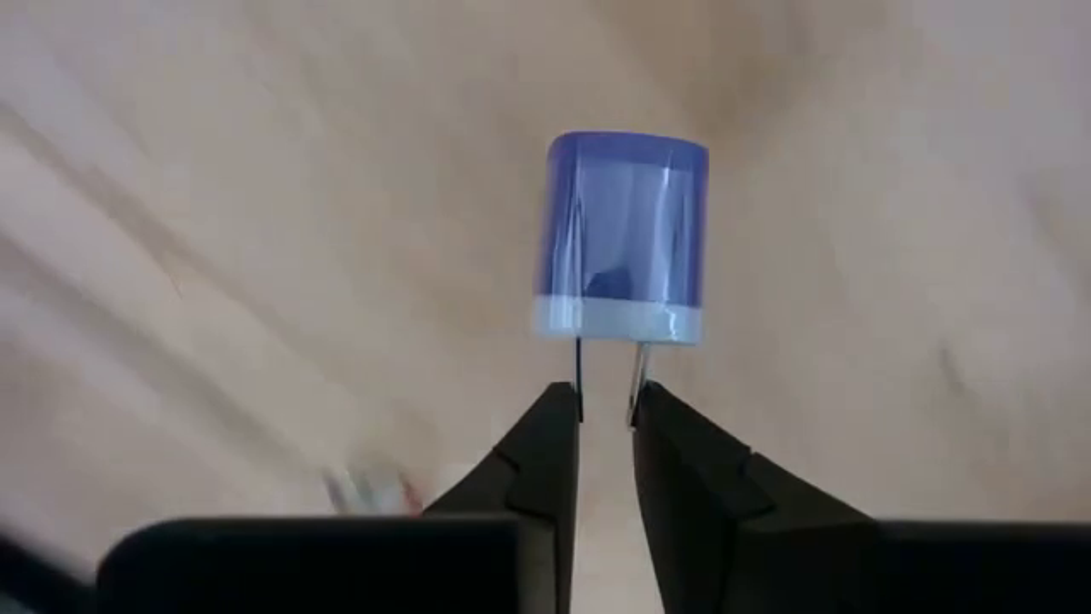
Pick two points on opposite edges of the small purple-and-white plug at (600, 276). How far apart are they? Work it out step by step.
Physical span ≈ 3.2 cm
Edges: (539, 274), (700, 281)
Span in pixels = √((700 − 539)² + (281 − 274)²) = 161 px
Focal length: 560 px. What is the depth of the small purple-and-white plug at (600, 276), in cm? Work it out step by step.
Depth = focal length × physical span ÷ span in pixels = 560 × 3.2 ÷ 161 = 11.1 cm
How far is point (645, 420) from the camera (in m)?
0.089
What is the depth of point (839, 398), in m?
0.179
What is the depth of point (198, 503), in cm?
25.6
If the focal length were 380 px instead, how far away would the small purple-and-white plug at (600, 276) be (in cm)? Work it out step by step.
Depth = focal length × physical span ÷ span in pixels = 380 × 3.2 ÷ 161 = 7.6 cm
